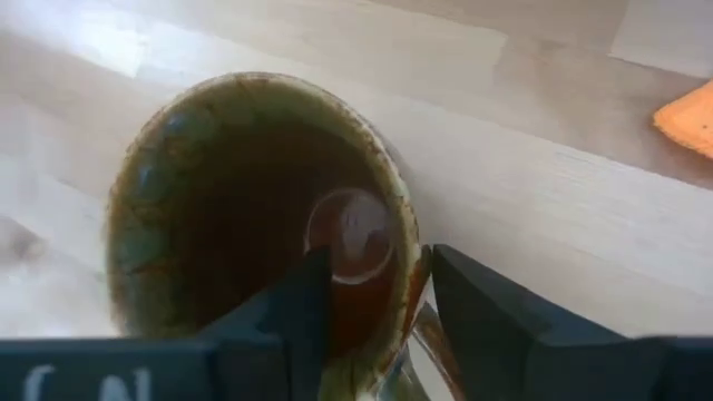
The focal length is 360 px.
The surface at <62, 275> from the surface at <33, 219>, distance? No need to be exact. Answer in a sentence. The vector from the surface at <62, 275> to the surface at <33, 219> has a length of 6cm.
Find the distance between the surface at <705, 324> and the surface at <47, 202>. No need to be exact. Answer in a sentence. distance from the surface at <705, 324> to the surface at <47, 202> is roughly 47cm
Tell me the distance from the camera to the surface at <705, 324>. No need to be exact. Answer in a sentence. The distance from the camera to the surface at <705, 324> is 17cm.
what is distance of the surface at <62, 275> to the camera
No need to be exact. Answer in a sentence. The distance from the camera to the surface at <62, 275> comes out to 31cm.
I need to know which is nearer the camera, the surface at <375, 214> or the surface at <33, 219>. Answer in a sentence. The surface at <375, 214> and the surface at <33, 219> differ in depth, and the closer of them is the surface at <375, 214>.
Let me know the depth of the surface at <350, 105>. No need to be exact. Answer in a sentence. The surface at <350, 105> appears at a camera distance of 23cm.
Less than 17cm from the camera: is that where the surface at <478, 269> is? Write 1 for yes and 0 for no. 1
